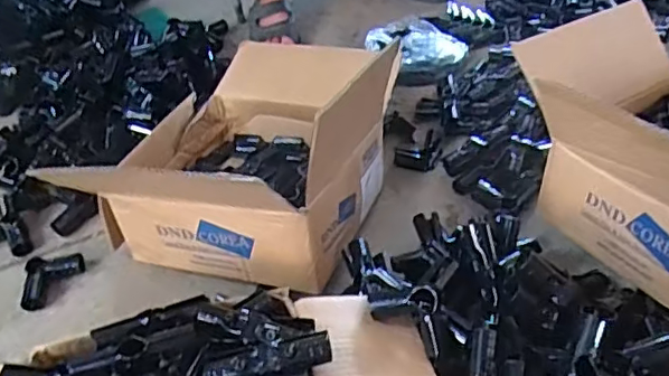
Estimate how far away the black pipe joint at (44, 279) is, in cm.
95.1
